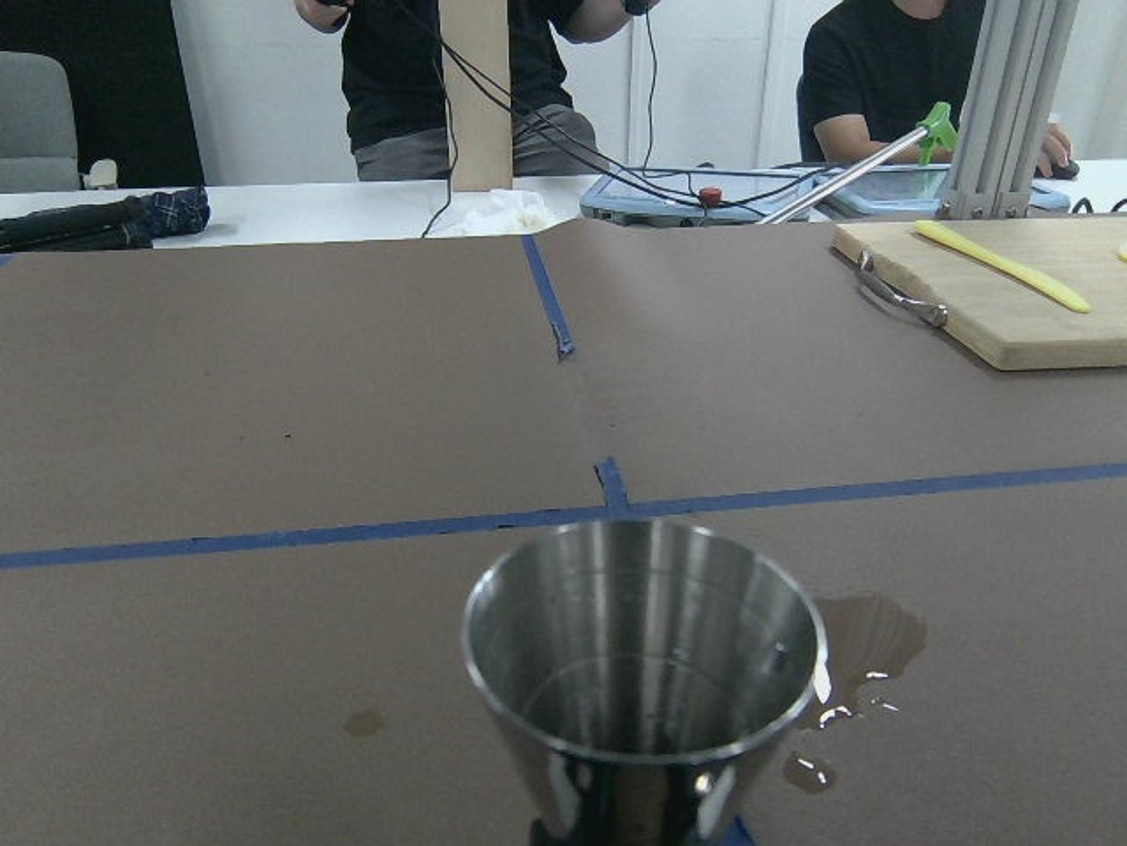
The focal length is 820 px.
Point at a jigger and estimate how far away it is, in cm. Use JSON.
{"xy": [643, 653], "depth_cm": 15.1}
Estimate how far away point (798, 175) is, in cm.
116.8
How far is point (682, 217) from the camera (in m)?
1.03
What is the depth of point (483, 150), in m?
1.21
